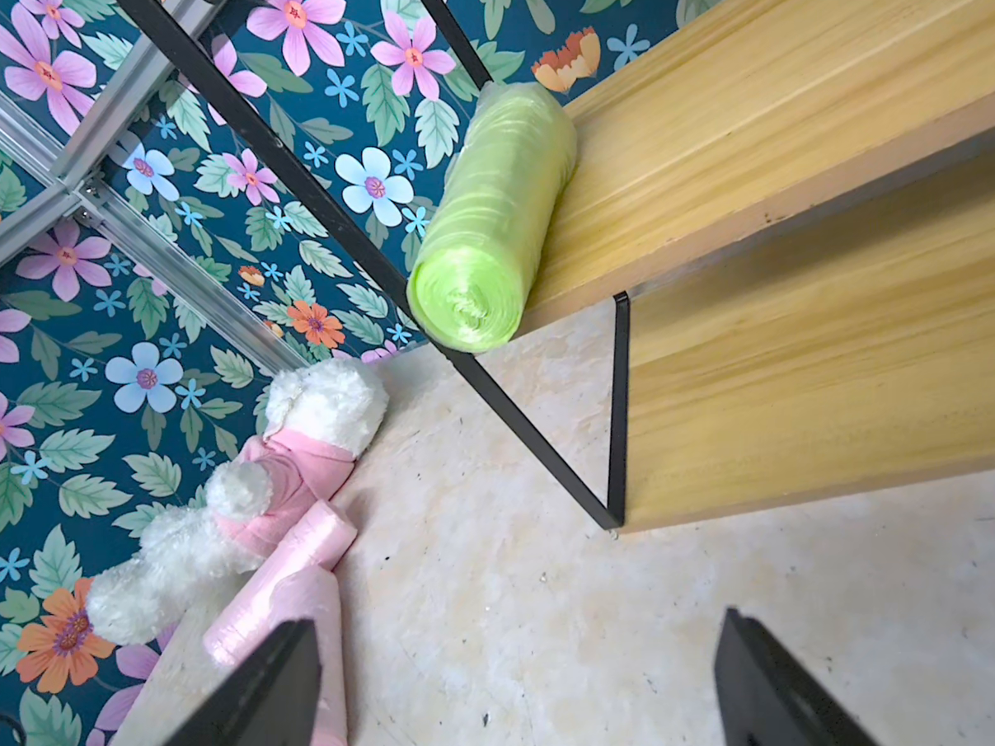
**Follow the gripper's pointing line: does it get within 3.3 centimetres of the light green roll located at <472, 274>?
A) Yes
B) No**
A

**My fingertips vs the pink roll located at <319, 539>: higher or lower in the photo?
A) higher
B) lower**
B

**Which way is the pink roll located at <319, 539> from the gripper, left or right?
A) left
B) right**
A

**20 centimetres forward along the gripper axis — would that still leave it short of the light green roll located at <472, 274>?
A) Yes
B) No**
B

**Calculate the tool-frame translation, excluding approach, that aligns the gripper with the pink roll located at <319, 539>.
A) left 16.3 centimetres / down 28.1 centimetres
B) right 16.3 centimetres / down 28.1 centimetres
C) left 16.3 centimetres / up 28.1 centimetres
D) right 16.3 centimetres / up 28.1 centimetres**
A

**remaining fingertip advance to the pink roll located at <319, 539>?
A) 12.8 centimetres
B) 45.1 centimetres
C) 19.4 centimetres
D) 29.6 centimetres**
D

